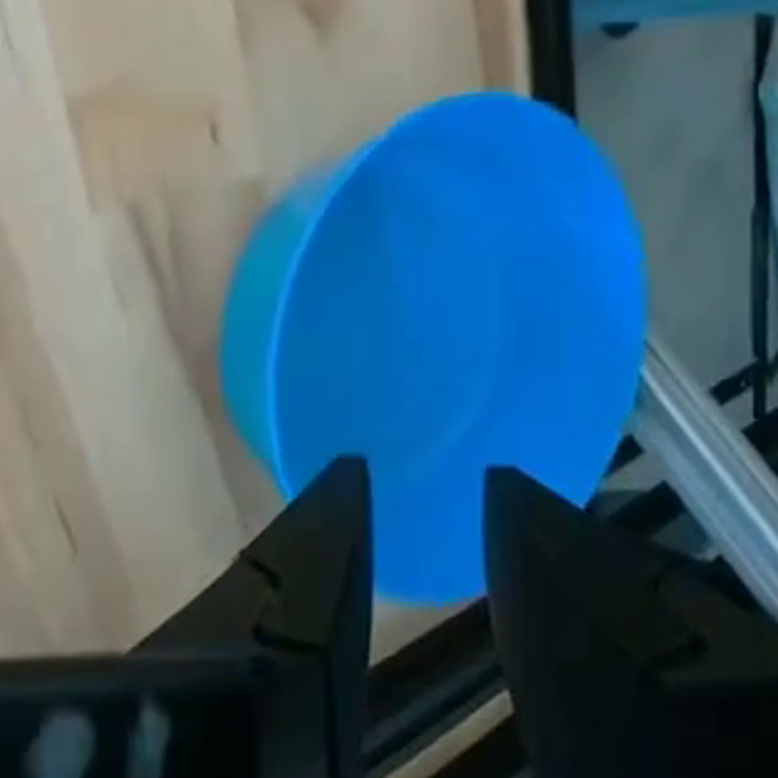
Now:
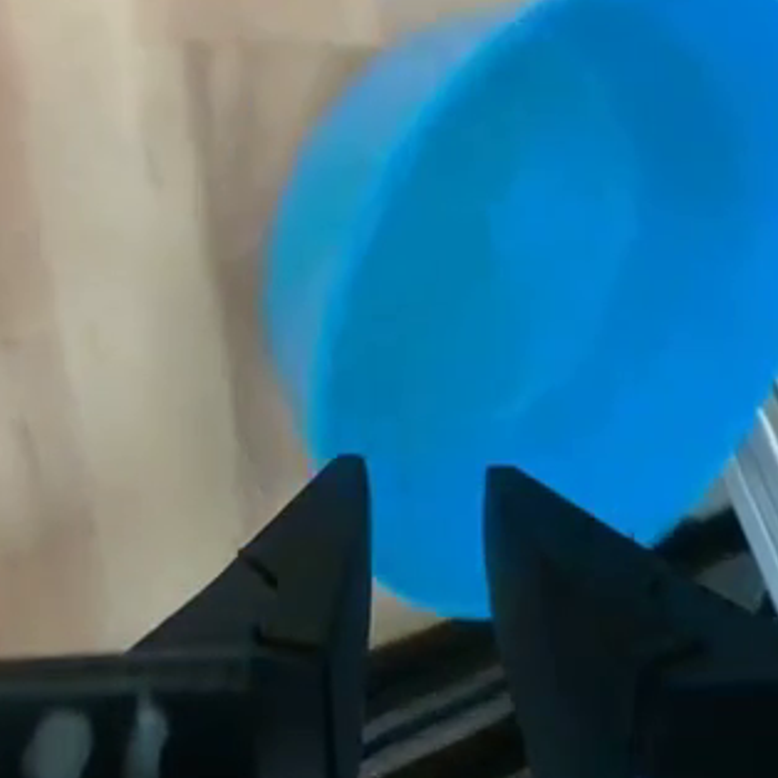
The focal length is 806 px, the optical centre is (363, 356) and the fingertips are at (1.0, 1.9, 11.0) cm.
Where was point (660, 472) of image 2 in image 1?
[572, 442]
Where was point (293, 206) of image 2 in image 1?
[230, 303]
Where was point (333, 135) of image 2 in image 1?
[253, 251]
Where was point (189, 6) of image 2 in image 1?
[124, 179]
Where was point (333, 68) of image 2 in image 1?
[241, 202]
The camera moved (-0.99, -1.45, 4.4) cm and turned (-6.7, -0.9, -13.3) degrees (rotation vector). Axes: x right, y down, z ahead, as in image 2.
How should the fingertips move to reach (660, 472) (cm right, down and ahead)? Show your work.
Match in image 1: (572, 442)
Lens distortion: small
Without the rotation = (572, 442) rotated by (6.7, 0.9, 13.3) degrees = (569, 395)
Parallax in x = 569 - 660 = -91 px
Pixels from centre = 569 - 363 = 206 px
Depth = (focal length · move right - pixels from centre · move ahead) / parallax = (806 · (-0.99) - 206 · 4.4) / (-91) = (-797.94 - 906.4) / (-91) = -1704.34 / (-91) = 18.7 cm
Right of the camera = (x - centre x) · depth / focal length = (660 - 363) · 18.7 / 806 = 6.9 cm
Down from the camera = (y - centre y) · depth / focal length = (472 - 356) · 18.7 / 806 = 2.7 cm
From the fingertips = (right, down, depth) - fingertips = (6.9, 2.7, 18.7) - (1.0, 1.9, 11.0) = (5.9, 0.8, 7.7) cm
Between the fingers? no
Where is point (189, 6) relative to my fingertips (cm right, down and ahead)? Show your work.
Match in image 1: (124, 179)
Lens distortion: small
Without the rotation = (124, 179) rotated by (6.7, 0.9, 13.3) degrees = (189, 28)
Parallax in y = 28 - 6 = 22 px
Pixels from centre = 28 - 356 = -328 px
Depth = (focal length · move down - pixels from centre · move ahead) / parallax = (806 · (-1.45) - (-328) · 4.4) / 22 = (-1168.7 - (-1443.2)) / 22 = 274.5 / 22 = 12.5 cm
Right of the camera = (x - centre x) · depth / focal length = (189 - 363) · 12.5 / 806 = -2.7 cm
Down from the camera = (y - centre y) · depth / focal length = (6 - 356) · 12.5 / 806 = -5.4 cm
From the fingertips = (right, down, depth) - fingertips = (-2.7, -5.4, 12.5) - (1.0, 1.9, 11.0) = (-3.7, -7.3, 1.5) cm
Between the fingers? no
